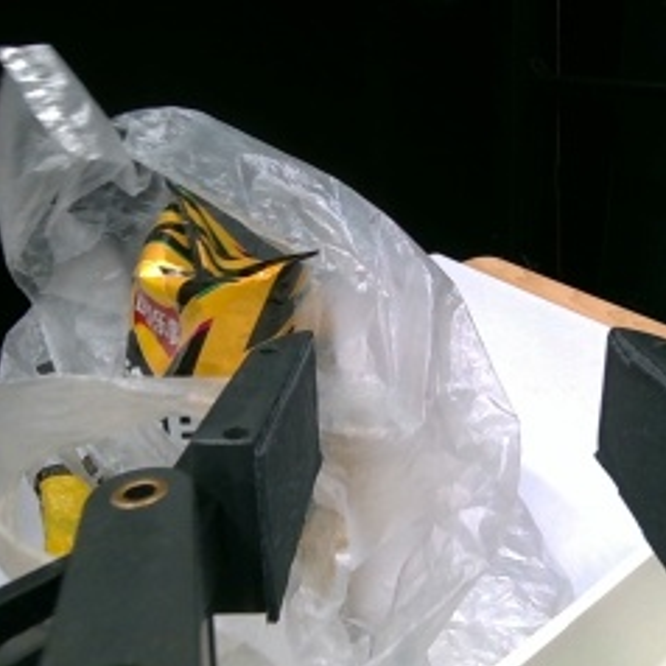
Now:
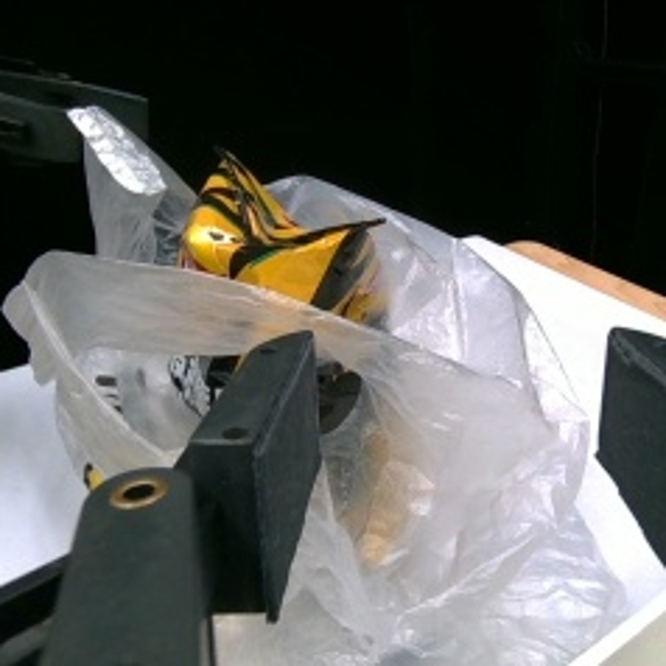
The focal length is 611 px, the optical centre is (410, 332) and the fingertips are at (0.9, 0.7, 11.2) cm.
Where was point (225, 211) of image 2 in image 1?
[175, 245]
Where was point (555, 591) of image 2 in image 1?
[505, 593]
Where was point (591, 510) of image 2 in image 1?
[540, 513]
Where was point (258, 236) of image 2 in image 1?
[208, 268]
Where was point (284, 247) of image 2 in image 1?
[230, 279]
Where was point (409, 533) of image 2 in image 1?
[353, 545]
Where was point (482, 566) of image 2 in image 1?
[435, 573]
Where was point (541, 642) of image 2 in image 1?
[491, 652]
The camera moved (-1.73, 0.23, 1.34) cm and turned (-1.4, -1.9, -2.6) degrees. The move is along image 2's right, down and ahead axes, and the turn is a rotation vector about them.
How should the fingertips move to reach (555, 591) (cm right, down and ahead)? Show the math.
Match in image 1: (505, 593)
Lens distortion: small
With the camera's turn undone = (505, 593) rotated by (1.4, 1.9, 2.6) degrees = (513, 581)
Shift in x = 513 − 555 = -42 px
Pixels from centre = 513 − 410 = 103 px
Depth = (focal length × move right − pixels from centre × move ahead) / shift = (611 × (-1.73) − 103 × 1.34) / (-42) = (-1057.03 − 138.02) / (-42) = -1195.05 / (-42) = 28.5 cm
Right of the camera = (x − centre x) × depth / focal length = (555 − 410) × 28.5 / 611 = 6.8 cm
Down from the camera = (y − centre y) × depth / focal length = (591 − 332) × 28.5 / 611 = 12.1 cm
From the fingertips = (right, down, depth) − fingertips = (6.8, 12.1, 28.5) − (0.9, 0.7, 11.2) = (5.9, 11.4, 17.3) cm
Between the fingers? no
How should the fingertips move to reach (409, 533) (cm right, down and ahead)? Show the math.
Match in image 1: (353, 545)
Lens distortion: small
With the camera's turn undone = (353, 545) rotated by (1.4, 1.9, 2.6) degrees = (365, 526)
Shift in x = 365 − 409 = -44 px
Pixels from centre = 365 − 410 = -45 px
Depth = (focal length × move right − pixels from centre × move ahead) / shift = (611 × (-1.73) − (-45) × 1.34) / (-44) = (-1057.03 − (-60.3)) / (-44) = -996.73 / (-44) = 22.7 cm
Right of the camera = (x − centre x) × depth / focal length = (409 − 410) × 22.7 / 611 = 0.0 cm
Down from the camera = (y − centre y) × depth / focal length = (533 − 332) × 22.7 / 611 = 7.5 cm
From the fingertips = (right, down, depth) − fingertips = (0.0, 7.5, 22.7) − (0.9, 0.7, 11.2) = (-0.9, 6.8, 11.5) cm
Between the fingers? no
